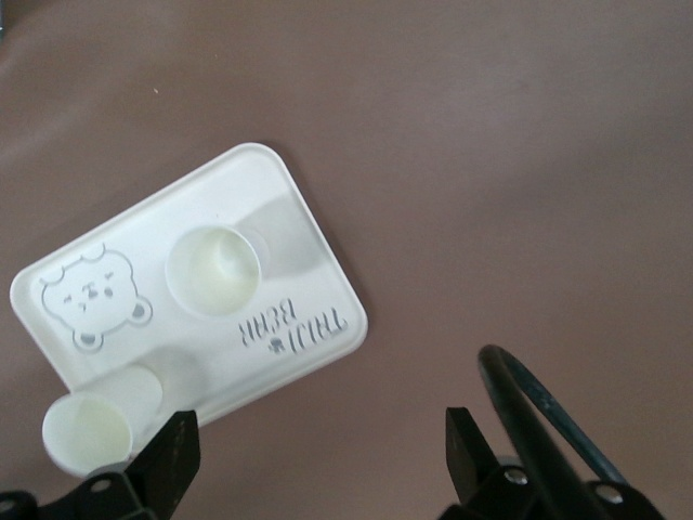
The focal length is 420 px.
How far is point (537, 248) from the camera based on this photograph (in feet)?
1.310

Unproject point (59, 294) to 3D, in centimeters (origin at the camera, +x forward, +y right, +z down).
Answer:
(42.0, -29.4, 3.3)

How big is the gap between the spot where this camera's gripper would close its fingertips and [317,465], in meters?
0.325

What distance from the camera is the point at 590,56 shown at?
36.8cm

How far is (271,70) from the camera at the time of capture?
1.239 ft

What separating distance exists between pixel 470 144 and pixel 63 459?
0.452m

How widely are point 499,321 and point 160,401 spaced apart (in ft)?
1.146

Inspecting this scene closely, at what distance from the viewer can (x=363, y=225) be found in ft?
1.314

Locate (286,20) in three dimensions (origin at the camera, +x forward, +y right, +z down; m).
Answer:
(0.370, -0.056, -0.215)

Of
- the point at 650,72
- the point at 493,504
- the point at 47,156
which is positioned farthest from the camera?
the point at 47,156

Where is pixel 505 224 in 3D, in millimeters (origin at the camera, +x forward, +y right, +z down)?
(396, 148, -35)

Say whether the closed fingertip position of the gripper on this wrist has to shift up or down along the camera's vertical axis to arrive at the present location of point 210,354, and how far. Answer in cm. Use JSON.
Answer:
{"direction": "down", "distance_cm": 3.5}

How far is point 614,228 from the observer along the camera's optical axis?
15.49 inches

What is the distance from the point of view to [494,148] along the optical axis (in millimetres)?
384

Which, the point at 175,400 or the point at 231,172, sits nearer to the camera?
the point at 231,172

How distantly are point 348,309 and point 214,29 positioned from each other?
284 millimetres

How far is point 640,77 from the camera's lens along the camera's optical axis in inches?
14.55

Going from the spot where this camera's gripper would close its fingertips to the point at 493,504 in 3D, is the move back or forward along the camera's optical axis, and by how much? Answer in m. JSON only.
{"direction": "back", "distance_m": 0.070}

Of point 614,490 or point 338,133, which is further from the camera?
point 338,133

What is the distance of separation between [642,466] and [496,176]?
344mm

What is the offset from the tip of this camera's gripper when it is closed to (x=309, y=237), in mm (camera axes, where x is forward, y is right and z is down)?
(238, -27, -83)

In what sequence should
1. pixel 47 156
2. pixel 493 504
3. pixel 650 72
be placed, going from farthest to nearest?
pixel 47 156
pixel 650 72
pixel 493 504

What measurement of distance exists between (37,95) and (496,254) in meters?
0.457

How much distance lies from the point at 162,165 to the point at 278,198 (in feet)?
0.377

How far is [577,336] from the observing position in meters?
0.413

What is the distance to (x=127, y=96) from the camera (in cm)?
38.5
